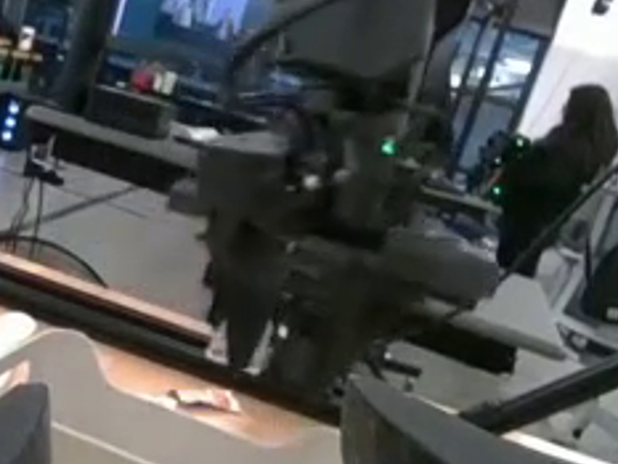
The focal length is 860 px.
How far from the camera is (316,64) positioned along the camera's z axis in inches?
14.79

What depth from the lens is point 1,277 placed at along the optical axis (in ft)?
2.58

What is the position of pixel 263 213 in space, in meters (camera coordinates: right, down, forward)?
(-0.022, -0.008, 0.406)

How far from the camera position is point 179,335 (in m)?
0.81

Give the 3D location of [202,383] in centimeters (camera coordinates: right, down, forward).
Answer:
(-9.3, 13.2, 74.7)

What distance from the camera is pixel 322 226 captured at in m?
0.41

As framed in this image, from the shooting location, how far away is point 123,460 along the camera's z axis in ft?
1.23

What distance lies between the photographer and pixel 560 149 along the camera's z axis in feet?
11.81

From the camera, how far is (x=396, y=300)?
0.41 m

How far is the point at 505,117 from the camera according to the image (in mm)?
5104

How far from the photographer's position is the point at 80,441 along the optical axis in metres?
0.38

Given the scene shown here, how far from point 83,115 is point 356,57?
70.2cm

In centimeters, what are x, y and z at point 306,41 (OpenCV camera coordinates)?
(-0.3, -8.1, 37.5)
